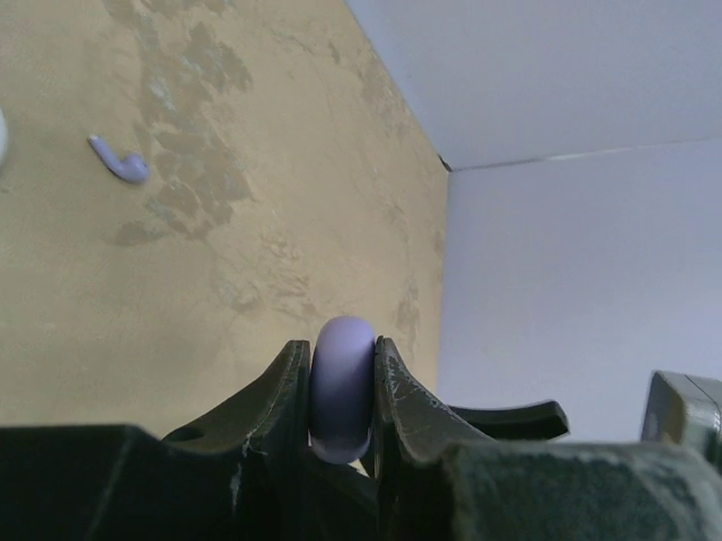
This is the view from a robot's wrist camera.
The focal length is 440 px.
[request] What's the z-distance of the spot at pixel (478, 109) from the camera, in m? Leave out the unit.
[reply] 0.675
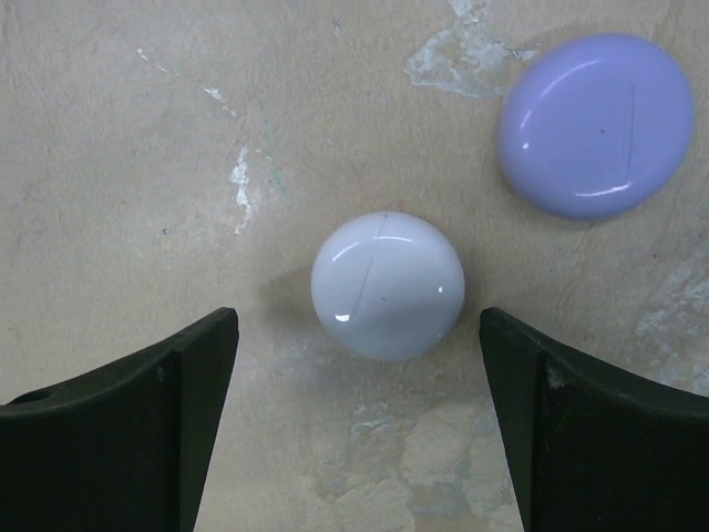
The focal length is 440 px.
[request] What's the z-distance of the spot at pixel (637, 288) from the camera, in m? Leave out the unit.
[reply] 0.142
